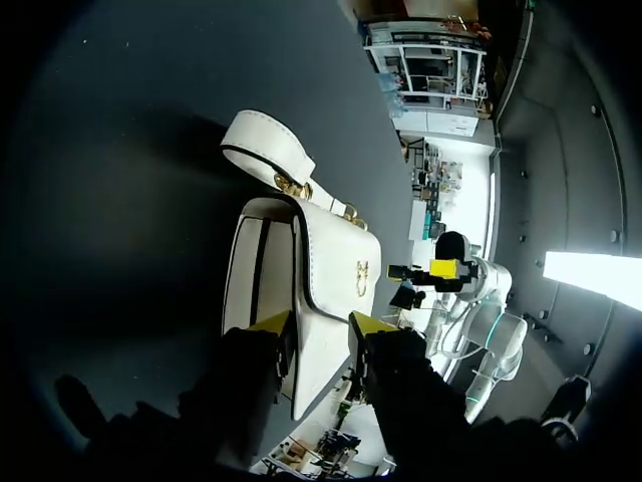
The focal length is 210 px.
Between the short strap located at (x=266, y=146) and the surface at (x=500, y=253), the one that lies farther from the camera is the surface at (x=500, y=253).
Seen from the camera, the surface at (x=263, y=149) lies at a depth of 92 mm.
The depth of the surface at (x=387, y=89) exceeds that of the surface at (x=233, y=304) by 2311 mm.
